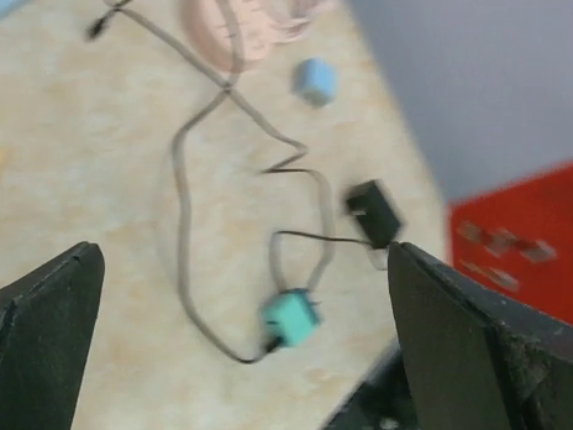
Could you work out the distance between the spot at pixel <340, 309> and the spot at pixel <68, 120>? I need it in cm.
The 3D distance between the spot at pixel <340, 309> and the spot at pixel <68, 120> comes to 34.5 centimeters.
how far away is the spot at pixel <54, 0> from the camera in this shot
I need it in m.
In camera coordinates, the spot at pixel <54, 0> has a depth of 0.443 meters.
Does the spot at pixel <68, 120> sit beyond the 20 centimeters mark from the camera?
yes
